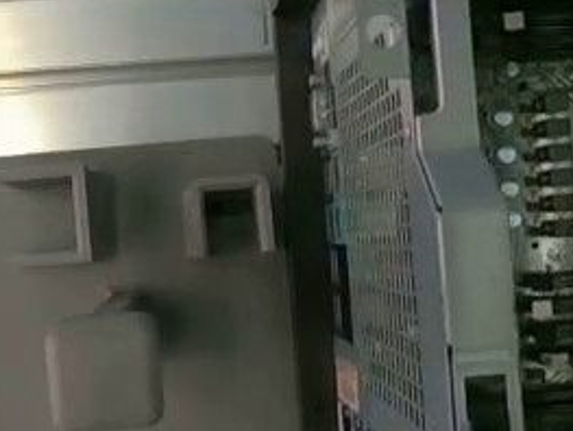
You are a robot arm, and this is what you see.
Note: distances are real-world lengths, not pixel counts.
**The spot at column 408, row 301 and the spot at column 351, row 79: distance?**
8.6 cm

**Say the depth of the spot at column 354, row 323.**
32.0 cm

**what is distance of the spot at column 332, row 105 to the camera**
32.7 cm

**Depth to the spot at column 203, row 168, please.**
36.3 cm

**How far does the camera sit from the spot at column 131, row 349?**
22.1 cm

